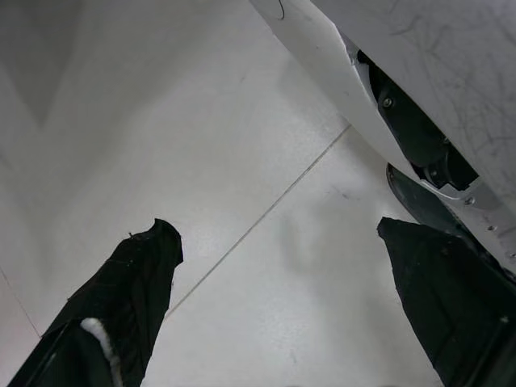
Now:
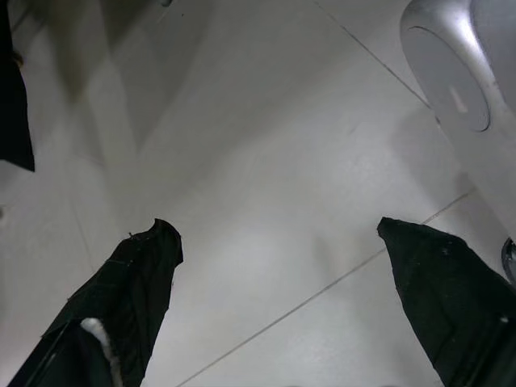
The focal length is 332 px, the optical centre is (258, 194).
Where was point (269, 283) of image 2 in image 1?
hidden
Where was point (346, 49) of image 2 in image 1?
out of view
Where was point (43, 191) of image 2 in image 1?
out of view
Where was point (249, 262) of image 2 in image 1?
hidden
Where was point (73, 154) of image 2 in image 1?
out of view
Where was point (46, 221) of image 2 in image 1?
out of view
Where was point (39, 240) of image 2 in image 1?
out of view
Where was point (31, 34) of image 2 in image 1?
out of view
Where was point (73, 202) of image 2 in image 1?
out of view
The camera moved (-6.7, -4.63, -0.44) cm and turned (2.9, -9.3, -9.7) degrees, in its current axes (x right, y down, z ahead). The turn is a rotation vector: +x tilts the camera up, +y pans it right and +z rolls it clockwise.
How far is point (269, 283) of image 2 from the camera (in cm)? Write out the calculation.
Match in image 1: hidden, so can't triangulate
Estimated depth ≈ 49.6 cm
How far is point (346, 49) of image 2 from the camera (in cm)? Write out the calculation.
Match in image 1: out of view, so can't triangulate
Estimated depth ≈ 48.1 cm
